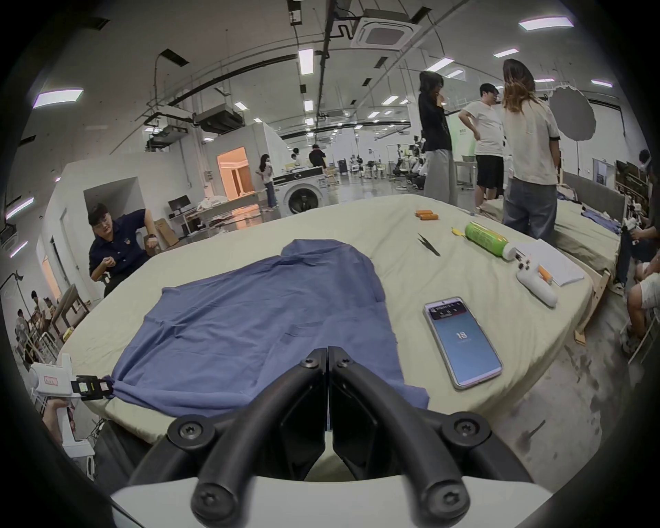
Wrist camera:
Input: Which one is more distant from the lens: point (245, 248) or point (262, 164)?
Output: point (262, 164)
Input: Tell me the distance from the camera to point (303, 209).
Output: approx. 2304 mm
Input: What's the range from the camera to point (366, 132)?
Output: approx. 6846 mm
Input: Out of point (447, 218) and point (482, 273), which is closer in?
Output: point (482, 273)
